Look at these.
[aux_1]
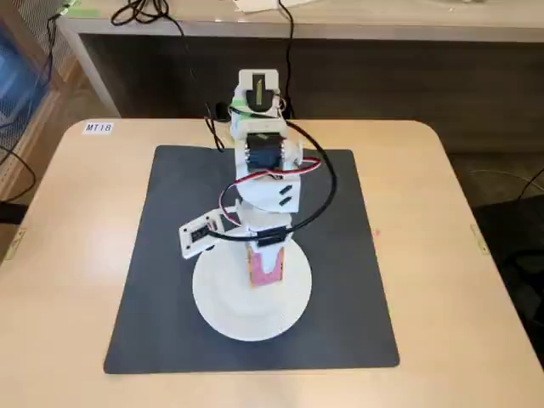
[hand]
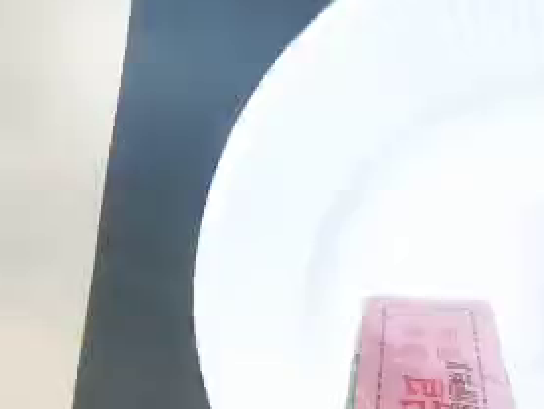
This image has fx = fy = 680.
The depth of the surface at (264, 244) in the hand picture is 193 millimeters.
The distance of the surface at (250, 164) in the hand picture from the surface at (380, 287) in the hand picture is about 50 millimeters.
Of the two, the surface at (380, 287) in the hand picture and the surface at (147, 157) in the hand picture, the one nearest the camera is the surface at (380, 287) in the hand picture.
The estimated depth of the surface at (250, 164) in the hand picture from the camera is 188 millimeters.
